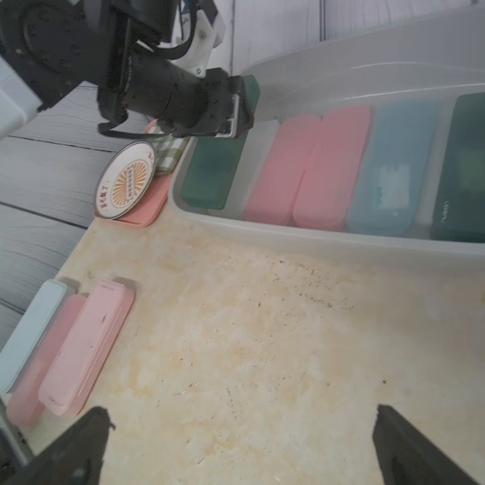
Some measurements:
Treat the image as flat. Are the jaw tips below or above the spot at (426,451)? above
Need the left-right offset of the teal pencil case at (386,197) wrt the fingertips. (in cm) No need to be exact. right: 18
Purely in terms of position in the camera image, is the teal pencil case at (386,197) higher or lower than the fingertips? higher
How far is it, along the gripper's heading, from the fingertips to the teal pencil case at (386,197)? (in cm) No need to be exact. 28
